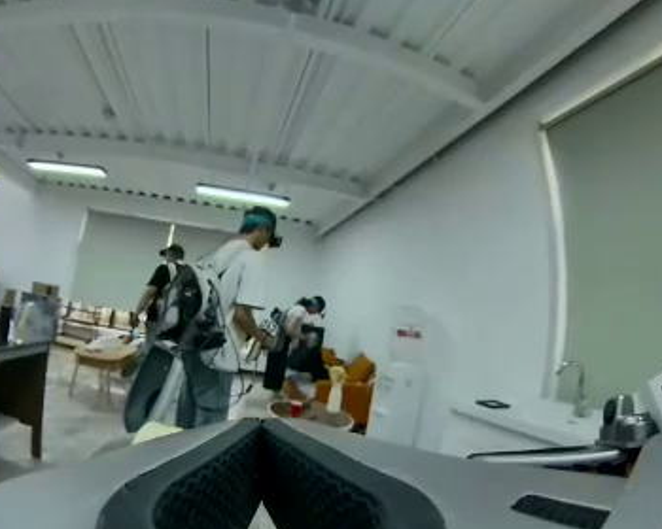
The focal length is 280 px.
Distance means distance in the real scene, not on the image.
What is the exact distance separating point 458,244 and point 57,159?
15.735 ft

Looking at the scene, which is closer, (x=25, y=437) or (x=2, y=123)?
(x=25, y=437)

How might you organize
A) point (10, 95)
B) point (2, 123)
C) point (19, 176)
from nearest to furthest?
point (10, 95) → point (2, 123) → point (19, 176)

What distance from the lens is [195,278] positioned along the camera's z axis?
117.2 cm

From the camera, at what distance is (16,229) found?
110.69 inches

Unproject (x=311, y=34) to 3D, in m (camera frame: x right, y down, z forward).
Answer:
(-0.044, -1.301, 1.414)

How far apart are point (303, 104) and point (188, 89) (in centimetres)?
99.3

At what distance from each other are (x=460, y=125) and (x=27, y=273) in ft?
18.920

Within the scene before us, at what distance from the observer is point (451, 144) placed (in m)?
2.537

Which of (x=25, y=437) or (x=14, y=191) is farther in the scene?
(x=14, y=191)

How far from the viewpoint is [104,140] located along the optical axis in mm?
2514

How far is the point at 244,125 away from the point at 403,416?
2.931m

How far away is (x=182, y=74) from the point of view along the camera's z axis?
6.111ft

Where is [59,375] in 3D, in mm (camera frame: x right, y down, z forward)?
(-2846, 1207, 2065)

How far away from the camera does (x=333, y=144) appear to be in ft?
9.426

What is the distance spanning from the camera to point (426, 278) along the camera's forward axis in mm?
2608

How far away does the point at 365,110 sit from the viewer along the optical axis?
2358mm

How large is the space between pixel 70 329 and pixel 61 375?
154.7cm

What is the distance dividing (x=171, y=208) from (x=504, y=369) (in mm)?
4525

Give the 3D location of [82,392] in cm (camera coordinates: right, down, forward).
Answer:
(-232.9, 125.3, 193.3)

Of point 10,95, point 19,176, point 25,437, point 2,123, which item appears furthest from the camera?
point 19,176

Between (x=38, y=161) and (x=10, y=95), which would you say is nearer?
(x=10, y=95)

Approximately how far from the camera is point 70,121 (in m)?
2.135
